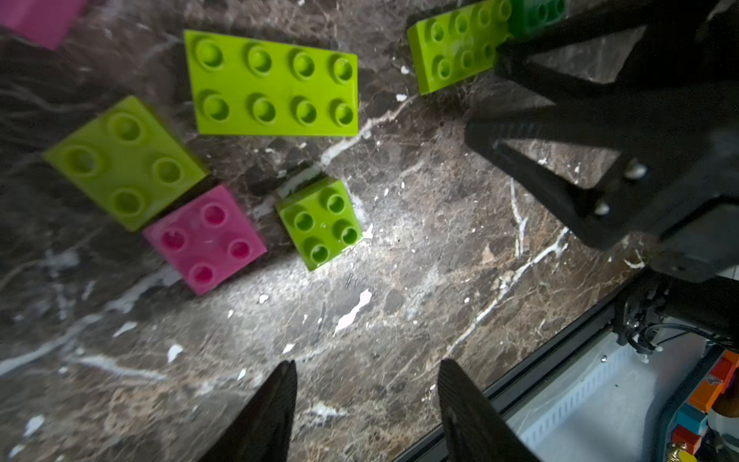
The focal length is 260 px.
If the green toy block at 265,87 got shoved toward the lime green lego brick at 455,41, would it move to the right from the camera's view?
yes
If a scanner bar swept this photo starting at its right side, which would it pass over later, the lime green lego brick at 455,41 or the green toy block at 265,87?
the green toy block
